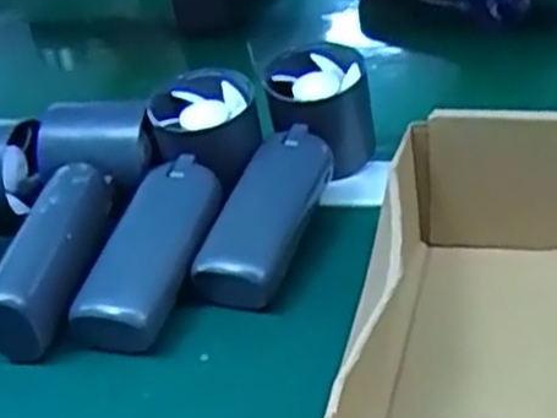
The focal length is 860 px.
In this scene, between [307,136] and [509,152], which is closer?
[509,152]

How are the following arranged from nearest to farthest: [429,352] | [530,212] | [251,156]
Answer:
[429,352] < [530,212] < [251,156]

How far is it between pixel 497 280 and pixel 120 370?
170mm

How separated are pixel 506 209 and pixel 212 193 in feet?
0.448

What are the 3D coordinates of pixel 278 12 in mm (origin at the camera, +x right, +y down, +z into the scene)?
(0, -184, 811)

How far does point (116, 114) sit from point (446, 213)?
177 mm

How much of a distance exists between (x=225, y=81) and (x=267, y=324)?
0.140 metres

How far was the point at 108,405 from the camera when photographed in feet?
1.140

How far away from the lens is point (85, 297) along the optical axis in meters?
0.365

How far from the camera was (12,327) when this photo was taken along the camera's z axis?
1.185ft

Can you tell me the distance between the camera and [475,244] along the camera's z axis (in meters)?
0.396

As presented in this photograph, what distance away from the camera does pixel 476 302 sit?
1.221 feet

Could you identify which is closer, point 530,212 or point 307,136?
point 530,212

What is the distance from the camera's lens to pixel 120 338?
1.202ft

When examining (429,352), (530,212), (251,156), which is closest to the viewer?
(429,352)

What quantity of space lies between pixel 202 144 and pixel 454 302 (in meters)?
0.143

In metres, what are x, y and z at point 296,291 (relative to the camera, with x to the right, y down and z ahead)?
(0.008, 0.037, 0.385)

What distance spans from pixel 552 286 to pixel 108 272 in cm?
19.4

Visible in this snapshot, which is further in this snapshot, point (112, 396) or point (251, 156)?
point (251, 156)

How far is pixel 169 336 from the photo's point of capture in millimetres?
372

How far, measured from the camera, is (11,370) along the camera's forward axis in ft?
1.213

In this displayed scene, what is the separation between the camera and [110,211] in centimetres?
41.0

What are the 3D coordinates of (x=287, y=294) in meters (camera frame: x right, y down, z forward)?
(0.004, 0.038, 0.383)
